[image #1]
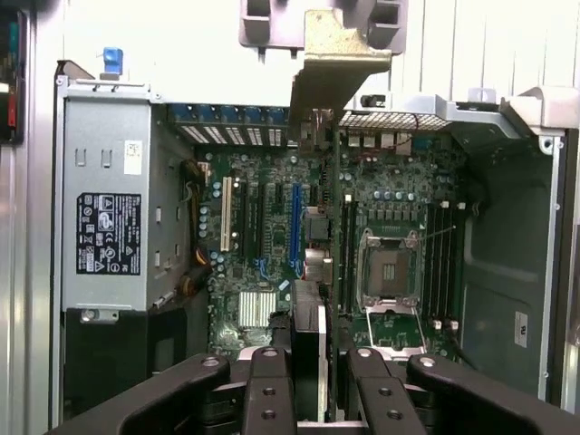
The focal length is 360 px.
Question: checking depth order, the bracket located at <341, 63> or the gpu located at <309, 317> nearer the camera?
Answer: bracket

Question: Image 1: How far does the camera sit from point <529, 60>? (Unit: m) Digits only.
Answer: 0.452

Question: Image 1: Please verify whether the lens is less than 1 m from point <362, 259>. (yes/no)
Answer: yes

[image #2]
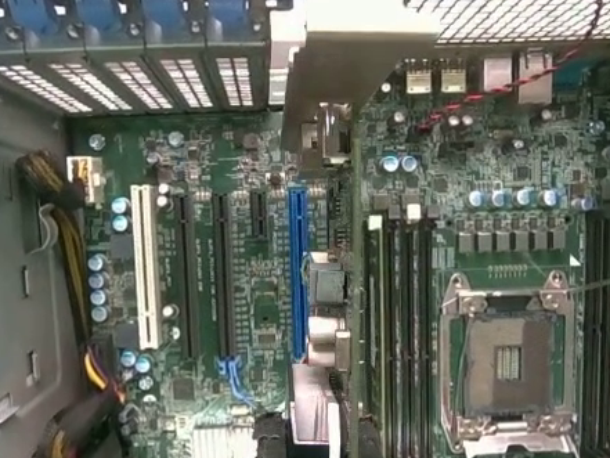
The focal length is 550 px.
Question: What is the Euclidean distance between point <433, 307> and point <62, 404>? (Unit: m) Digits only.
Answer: 0.201

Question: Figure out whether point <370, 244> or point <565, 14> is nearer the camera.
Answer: point <565, 14>

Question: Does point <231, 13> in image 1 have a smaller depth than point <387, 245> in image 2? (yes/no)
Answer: no

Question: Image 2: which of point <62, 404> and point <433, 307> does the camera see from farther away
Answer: point <433, 307>

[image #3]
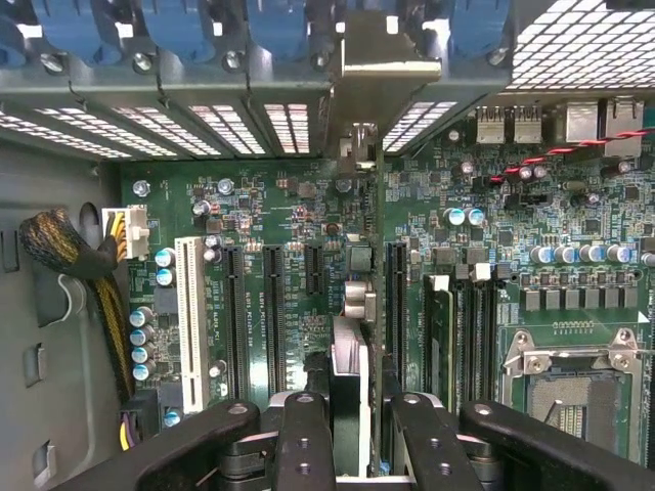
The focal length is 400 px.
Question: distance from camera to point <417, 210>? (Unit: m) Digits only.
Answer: 0.205

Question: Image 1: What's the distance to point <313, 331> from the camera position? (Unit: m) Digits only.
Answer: 0.118

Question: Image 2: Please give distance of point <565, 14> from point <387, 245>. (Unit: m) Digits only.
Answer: 0.130

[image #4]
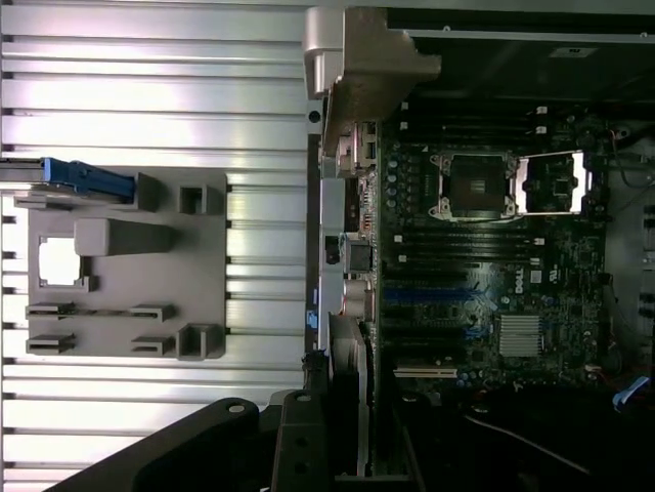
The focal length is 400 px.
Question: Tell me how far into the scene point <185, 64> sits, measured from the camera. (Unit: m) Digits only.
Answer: 0.443

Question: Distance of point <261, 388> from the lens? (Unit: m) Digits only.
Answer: 0.455

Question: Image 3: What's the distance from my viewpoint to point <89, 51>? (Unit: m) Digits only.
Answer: 0.082

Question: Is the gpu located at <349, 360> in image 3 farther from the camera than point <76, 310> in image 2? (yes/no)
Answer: no

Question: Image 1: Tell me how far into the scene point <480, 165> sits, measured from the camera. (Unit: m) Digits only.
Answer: 0.408

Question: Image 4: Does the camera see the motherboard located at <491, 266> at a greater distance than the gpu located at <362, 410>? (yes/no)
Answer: yes

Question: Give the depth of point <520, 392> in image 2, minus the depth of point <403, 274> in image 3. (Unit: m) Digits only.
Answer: 0.104

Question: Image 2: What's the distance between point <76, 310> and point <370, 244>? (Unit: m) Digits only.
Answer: 0.161

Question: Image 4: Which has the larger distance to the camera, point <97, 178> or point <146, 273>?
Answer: point <146, 273>

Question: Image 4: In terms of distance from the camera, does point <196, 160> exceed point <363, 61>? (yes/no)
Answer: yes

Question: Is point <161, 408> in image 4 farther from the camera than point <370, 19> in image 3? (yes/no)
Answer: yes

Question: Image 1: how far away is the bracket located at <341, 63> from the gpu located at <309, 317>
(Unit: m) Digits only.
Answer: 0.081

